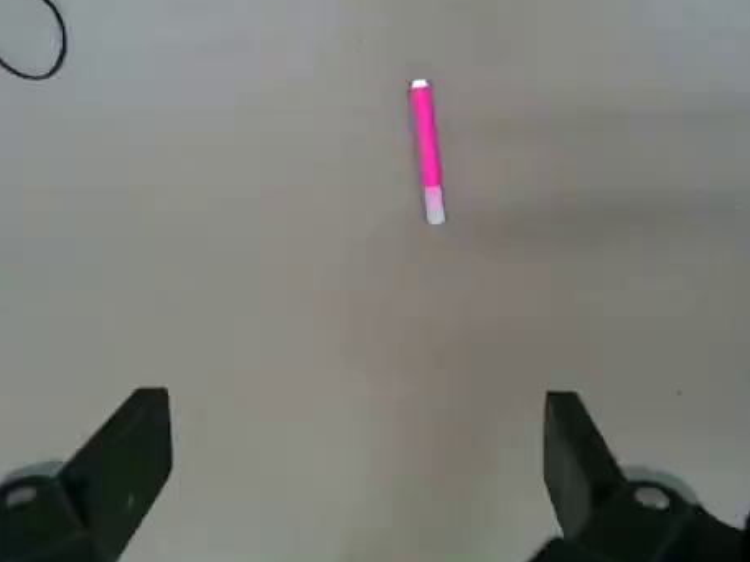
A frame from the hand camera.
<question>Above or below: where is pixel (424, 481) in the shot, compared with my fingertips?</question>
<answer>Below.</answer>
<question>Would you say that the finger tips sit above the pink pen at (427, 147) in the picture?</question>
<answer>No.</answer>
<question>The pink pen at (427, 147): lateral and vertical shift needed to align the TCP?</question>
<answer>Right 3.0 centimetres and up 3.8 centimetres.</answer>
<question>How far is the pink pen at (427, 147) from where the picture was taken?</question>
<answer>Approx. 58.2 centimetres.</answer>
